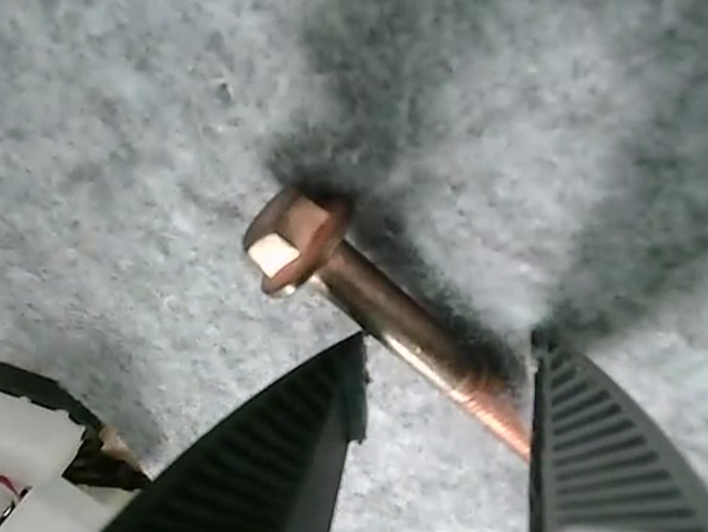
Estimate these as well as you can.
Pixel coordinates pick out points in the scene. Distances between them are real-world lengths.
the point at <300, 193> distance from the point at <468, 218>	2.7cm
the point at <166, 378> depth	18.9cm
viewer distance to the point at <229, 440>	10.4cm
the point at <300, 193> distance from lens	10.8cm
